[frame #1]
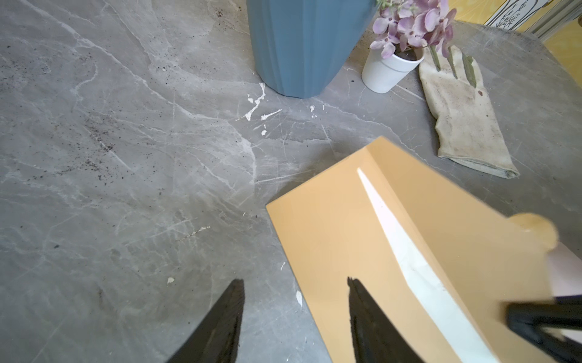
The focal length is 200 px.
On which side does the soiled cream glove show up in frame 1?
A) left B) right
B)
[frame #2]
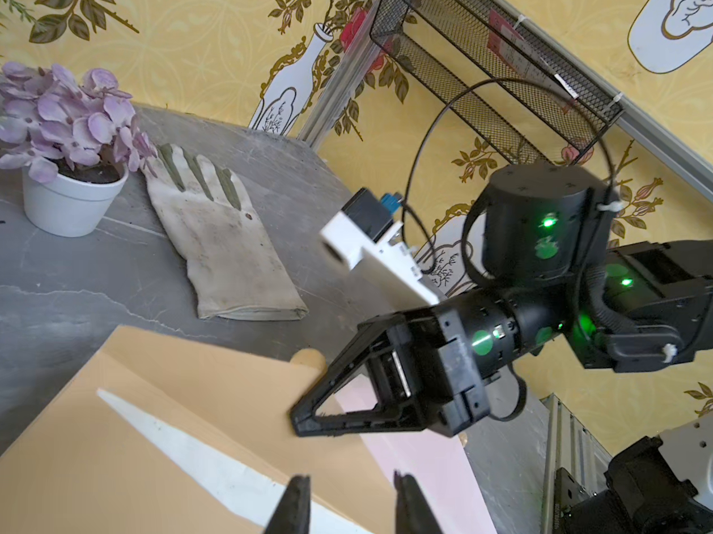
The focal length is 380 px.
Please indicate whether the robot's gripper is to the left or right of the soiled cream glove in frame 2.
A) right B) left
A)
